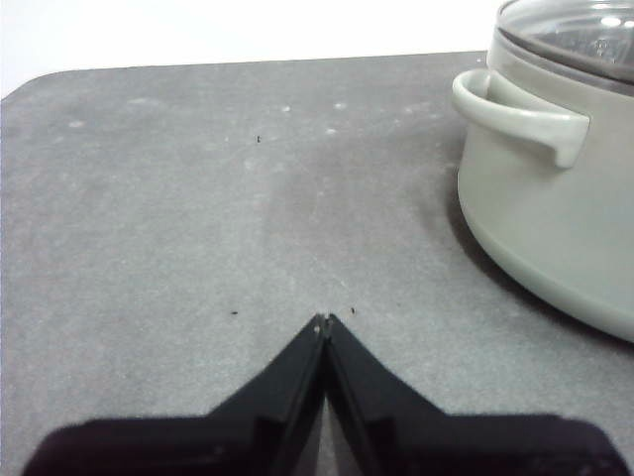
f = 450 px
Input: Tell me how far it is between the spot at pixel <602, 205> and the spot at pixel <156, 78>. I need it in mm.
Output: 597 millimetres
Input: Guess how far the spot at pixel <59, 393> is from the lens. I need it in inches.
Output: 9.2 inches
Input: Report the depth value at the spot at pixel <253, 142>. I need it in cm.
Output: 46.2 centimetres
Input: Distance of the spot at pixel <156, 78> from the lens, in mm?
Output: 630 millimetres
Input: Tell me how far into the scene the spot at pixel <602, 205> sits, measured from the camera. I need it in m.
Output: 0.200 metres
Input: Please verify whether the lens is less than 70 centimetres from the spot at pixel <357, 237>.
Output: yes
